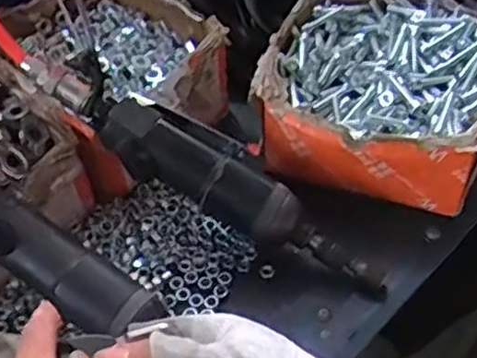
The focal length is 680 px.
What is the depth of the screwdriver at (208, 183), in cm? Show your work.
Edges: (23, 61), (384, 281)
True span across the view ≈ 27.2 cm
Span in the image = √((384 - 23)² + (281 - 61)²) = 423 px
Distance = focal length × true span / span in the image = 680 × 27.2 / 423 = 43.7 cm
